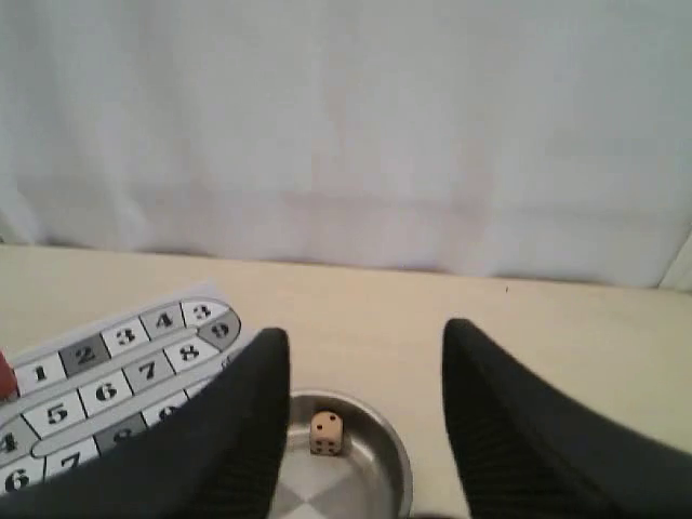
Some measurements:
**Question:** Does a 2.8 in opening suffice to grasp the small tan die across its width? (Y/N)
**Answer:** Y.

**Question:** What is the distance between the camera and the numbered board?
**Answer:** Roughly 22.8 in.

